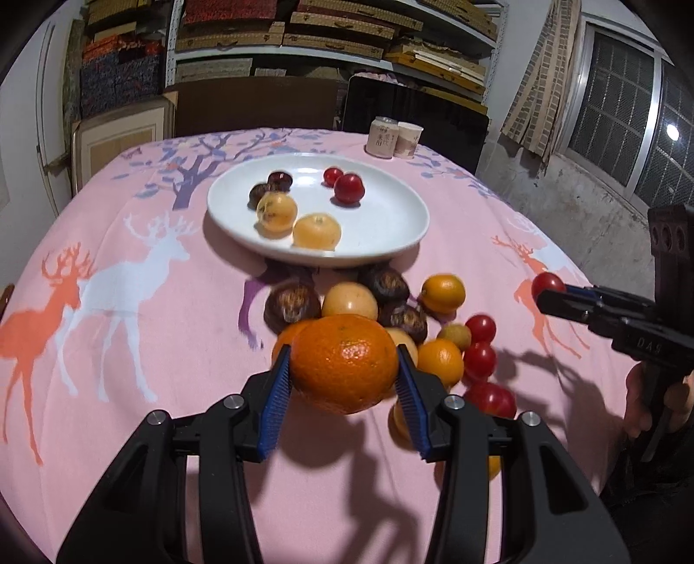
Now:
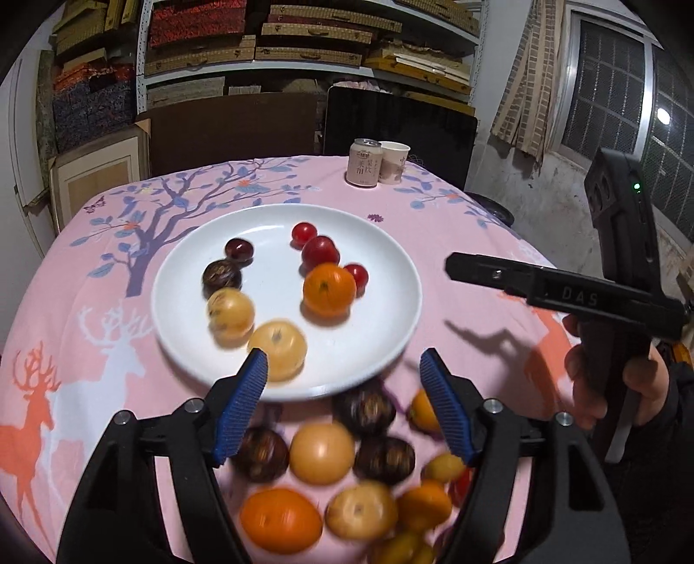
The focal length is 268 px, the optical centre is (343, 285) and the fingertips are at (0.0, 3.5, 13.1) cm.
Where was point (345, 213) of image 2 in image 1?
[367, 165]
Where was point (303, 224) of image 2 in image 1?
[333, 168]
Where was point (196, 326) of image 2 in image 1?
[245, 224]
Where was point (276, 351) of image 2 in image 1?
[318, 229]
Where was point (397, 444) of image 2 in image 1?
[412, 310]
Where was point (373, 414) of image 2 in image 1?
[392, 286]
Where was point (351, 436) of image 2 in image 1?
[374, 299]
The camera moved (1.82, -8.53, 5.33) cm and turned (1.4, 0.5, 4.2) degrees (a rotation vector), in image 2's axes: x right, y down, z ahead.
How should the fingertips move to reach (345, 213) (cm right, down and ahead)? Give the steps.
Match in image 1: (367, 165)
Lens distortion: too large to triangulate
Depth by eye ≈ 32.9 cm
Right of the camera ≈ 0.2 cm
Down from the camera ≈ -9.2 cm
Offset = (right, down, depth) − fingertips = (0.2, -9.2, 32.9) − (0.0, 3.5, 13.1) = (0.2, -12.7, 19.8) cm
Between the fingers? no
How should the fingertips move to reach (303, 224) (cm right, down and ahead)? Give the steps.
Match in image 1: (333, 168)
Lens distortion: too large to triangulate
Depth by eye ≈ 30.3 cm
Right of the camera ≈ -4.6 cm
Down from the camera ≈ -7.1 cm
Offset = (right, down, depth) − fingertips = (-4.6, -7.1, 30.3) − (0.0, 3.5, 13.1) = (-4.6, -10.6, 17.2) cm
Between the fingers? no
